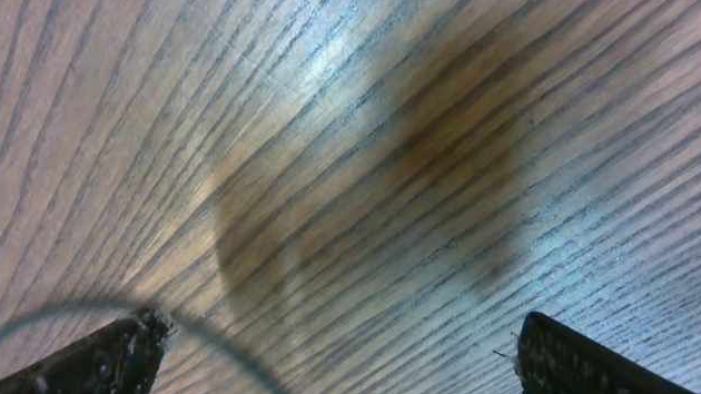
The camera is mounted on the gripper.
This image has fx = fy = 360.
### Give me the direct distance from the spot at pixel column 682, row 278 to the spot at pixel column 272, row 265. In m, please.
0.122 m

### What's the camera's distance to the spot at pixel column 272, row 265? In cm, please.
12.3 cm

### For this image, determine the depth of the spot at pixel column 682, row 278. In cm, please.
10.3 cm

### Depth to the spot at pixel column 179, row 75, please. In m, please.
0.104 m

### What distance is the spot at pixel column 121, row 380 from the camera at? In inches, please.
3.0 in

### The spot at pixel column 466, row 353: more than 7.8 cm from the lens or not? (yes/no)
yes

